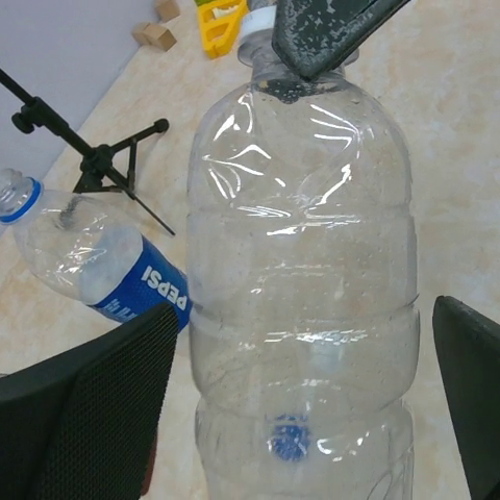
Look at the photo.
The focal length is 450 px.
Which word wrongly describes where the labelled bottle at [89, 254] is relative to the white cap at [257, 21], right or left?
right

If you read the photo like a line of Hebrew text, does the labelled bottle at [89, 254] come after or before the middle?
after

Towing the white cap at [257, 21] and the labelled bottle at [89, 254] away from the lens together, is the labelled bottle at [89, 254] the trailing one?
no

